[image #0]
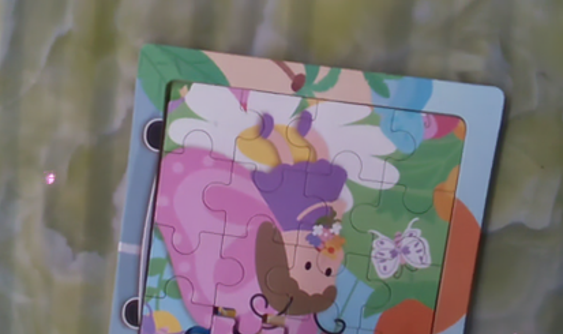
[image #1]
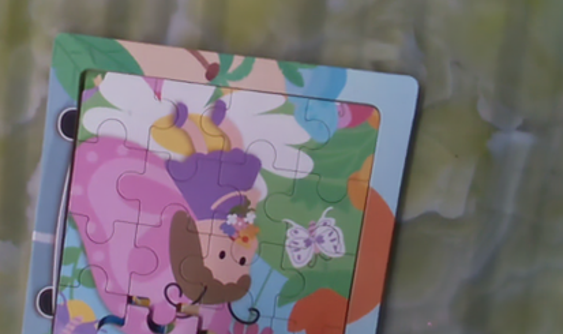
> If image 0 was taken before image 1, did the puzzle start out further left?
No
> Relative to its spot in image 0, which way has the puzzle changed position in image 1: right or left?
Left
